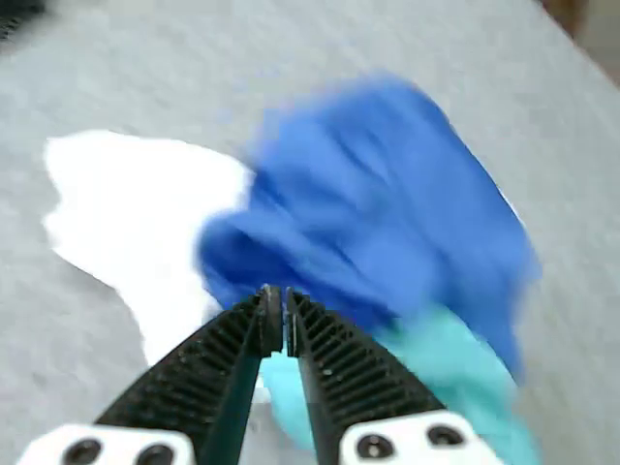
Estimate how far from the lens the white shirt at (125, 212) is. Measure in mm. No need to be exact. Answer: approx. 285 millimeters
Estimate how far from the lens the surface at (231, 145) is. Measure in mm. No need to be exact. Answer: approx. 316 millimeters
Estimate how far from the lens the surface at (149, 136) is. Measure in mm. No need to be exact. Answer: approx. 316 millimeters
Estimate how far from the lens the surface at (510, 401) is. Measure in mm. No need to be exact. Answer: approx. 286 millimeters
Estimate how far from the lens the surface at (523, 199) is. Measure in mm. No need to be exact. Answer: approx. 316 millimeters
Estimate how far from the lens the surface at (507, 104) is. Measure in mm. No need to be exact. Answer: approx. 330 millimeters
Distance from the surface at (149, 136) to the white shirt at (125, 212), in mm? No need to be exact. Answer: approx. 64 millimeters
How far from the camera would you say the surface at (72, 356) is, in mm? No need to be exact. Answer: approx. 285 millimeters
